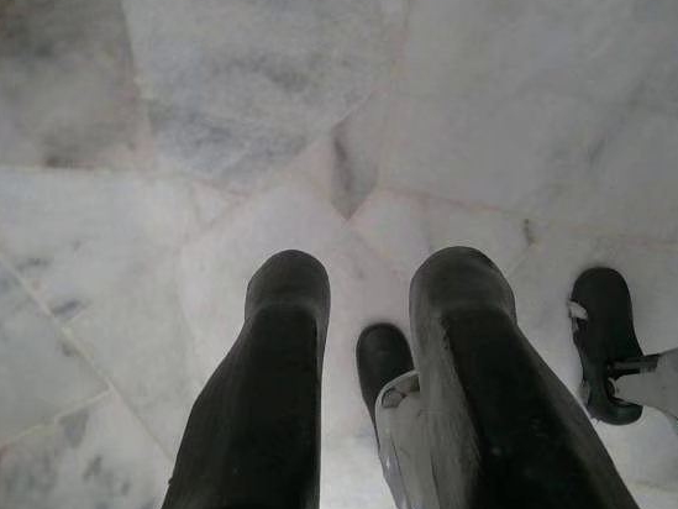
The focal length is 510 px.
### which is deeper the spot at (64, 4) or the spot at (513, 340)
the spot at (64, 4)

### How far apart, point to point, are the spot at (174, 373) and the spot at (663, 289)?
about 0.617 m

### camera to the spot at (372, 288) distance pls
about 0.619 m

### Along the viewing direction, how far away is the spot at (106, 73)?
about 0.605 m

